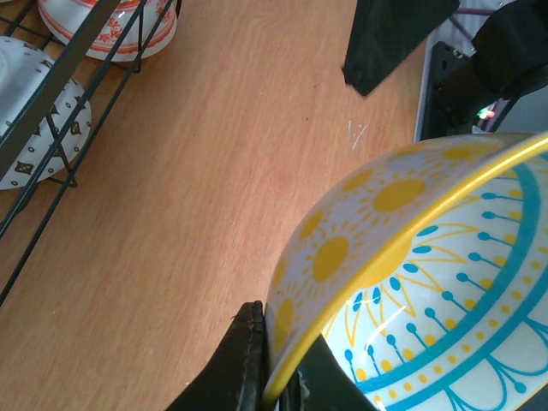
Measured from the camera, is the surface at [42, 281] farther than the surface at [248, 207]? No.
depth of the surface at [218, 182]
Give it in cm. ~31.8cm.
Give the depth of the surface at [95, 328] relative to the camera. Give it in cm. ~25.1cm.
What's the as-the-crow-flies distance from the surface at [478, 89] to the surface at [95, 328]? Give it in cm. ~45.7cm.
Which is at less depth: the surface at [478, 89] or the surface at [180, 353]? The surface at [180, 353].
